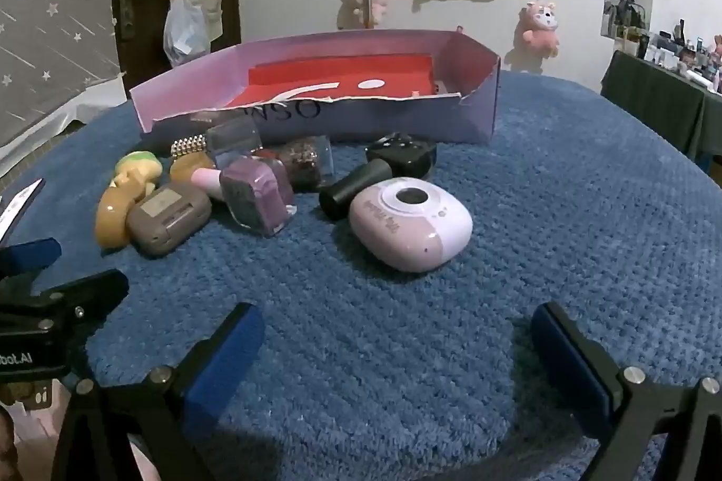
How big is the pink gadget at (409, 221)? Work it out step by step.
Real size ~ 4.1 cm
Endpoints: (375, 256), (442, 189)
Size in the image = sqrt((442 - 375)**2 + (256 - 189)**2) = 95 px
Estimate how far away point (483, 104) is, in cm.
21.6
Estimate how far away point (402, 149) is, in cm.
18.7
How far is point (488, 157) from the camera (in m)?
0.220
